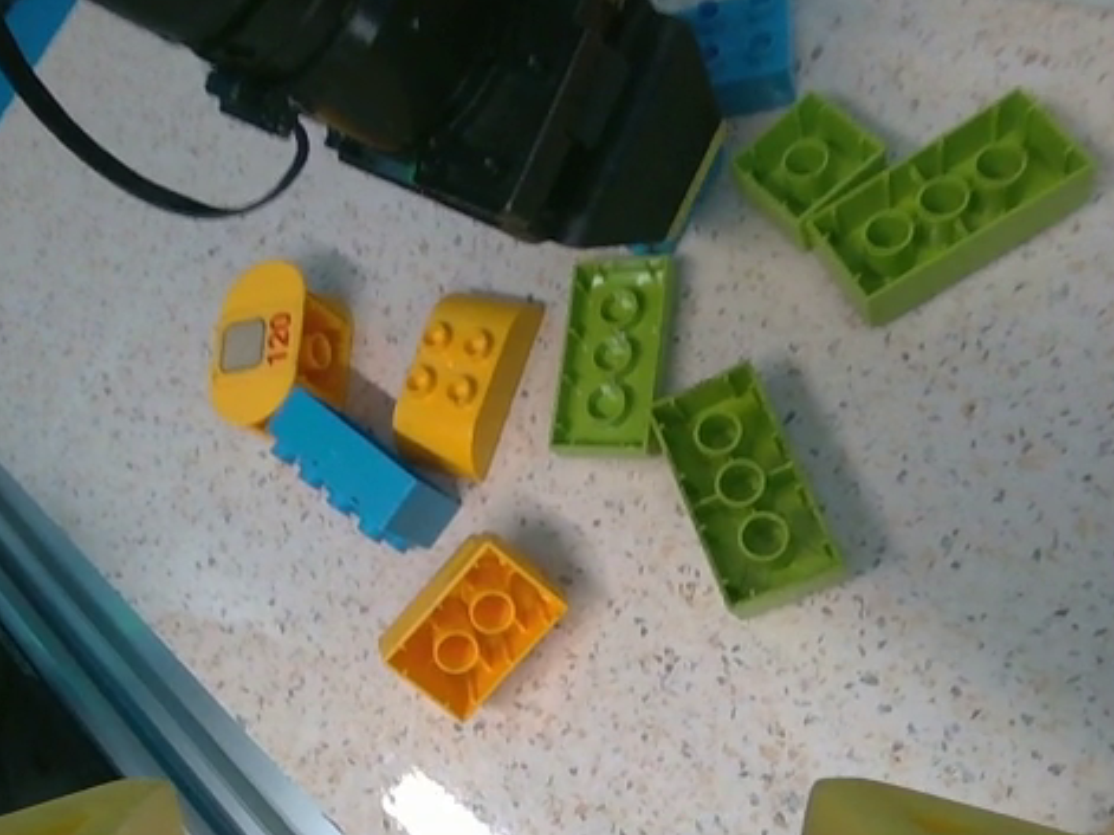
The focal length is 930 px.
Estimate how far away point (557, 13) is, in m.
0.20
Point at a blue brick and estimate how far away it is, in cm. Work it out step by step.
Pixel: (365, 483)
Edges: (275, 416), (436, 537)
Size in the image = √((436 − 275)² + (537 − 416)²) = 201 px
Real size ≈ 6.8 cm
Distance from the camera = focal length × real size / size in the image = 930 × 6.8 / 201 = 31.5 cm
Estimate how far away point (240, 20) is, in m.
0.17
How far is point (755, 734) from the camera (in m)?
0.25
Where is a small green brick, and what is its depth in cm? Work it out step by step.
Pixel: (760, 521)
Edges: (698, 386), (793, 600)
Size in the image = √((793 − 698)² + (600 − 386)²) = 234 px
Real size ≈ 6.5 cm
Distance from the camera = focal length × real size / size in the image = 930 × 6.5 / 234 = 25.8 cm
